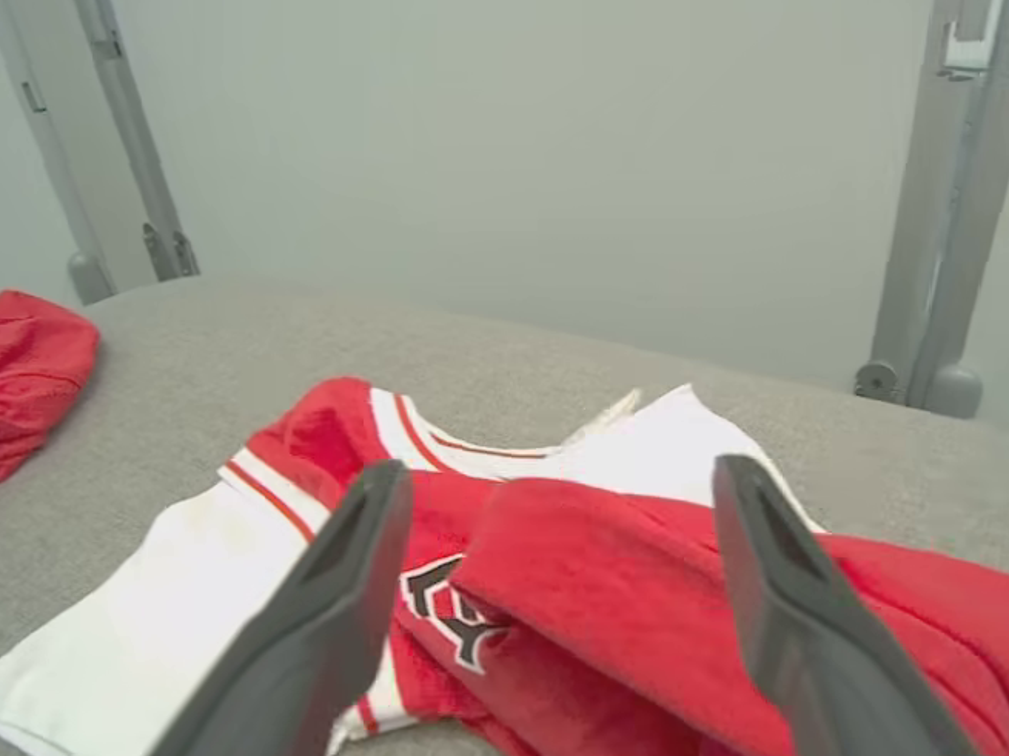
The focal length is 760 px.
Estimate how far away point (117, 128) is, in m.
1.024
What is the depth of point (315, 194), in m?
0.919
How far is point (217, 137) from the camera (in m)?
0.963
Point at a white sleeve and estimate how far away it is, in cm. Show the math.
Pixel: (87, 689)
Endpoints: (31, 754), (242, 482)
Span in pixels = √((242 - 31)² + (754 - 482)²) = 344 px
Real span ≈ 11.9 cm
Distance = focal length × real span / span in pixels = 760 × 11.9 / 344 = 26.3 cm
